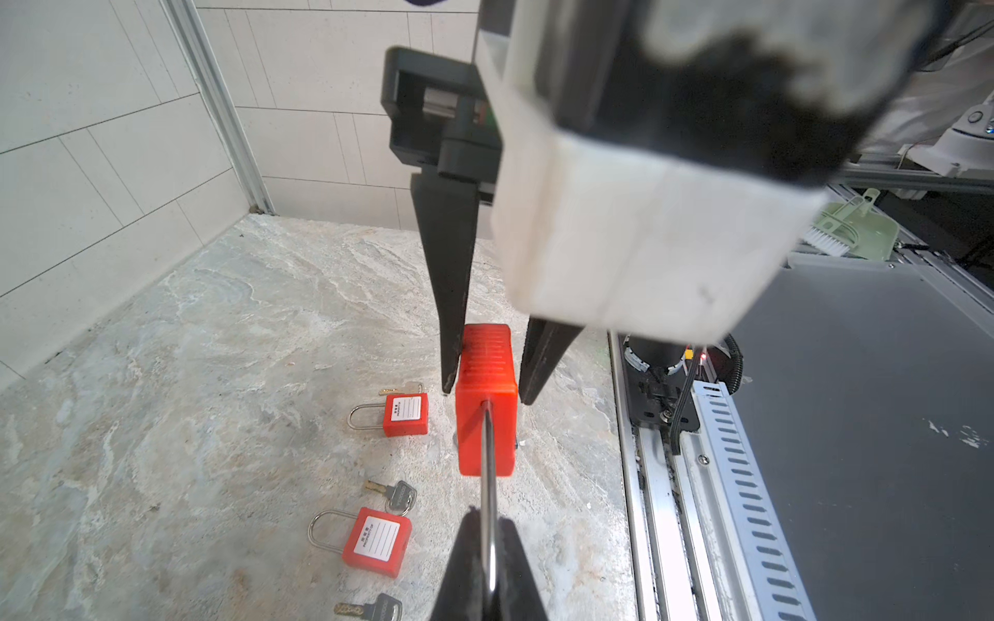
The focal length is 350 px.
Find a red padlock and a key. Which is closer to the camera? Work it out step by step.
Red padlock: pixel (484, 382), depth ≈ 11.4 cm
Key: pixel (402, 494), depth ≈ 33.1 cm
Compare the depths: 11.4 < 33.1
Closer: red padlock
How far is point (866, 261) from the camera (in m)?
0.601
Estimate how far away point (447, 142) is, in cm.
10.1
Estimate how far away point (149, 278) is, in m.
0.586
